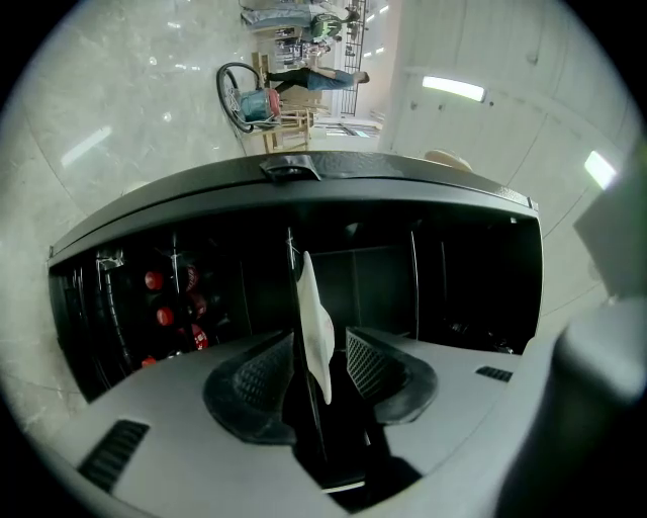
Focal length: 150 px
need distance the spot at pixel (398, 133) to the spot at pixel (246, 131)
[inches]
126.4 inches

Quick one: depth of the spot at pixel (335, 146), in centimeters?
332.8 centimeters

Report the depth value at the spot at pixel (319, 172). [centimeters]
7.9 centimeters

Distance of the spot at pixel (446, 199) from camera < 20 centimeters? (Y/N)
Y

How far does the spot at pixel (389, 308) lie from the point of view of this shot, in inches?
15.8 inches

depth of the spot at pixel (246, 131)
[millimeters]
1130 millimeters

